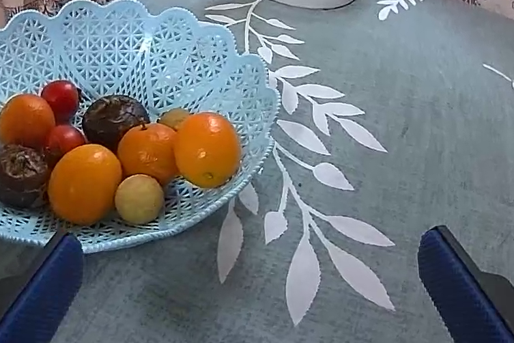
Which direction, right or left, must x grow across the image so that the orange at (207,141) gets a smaller x than the cherry tomato at (63,138)? Left
If the cherry tomato at (63,138) and the orange at (207,141) swapped places, would the cherry tomato at (63,138) end up farther right in the picture? Yes
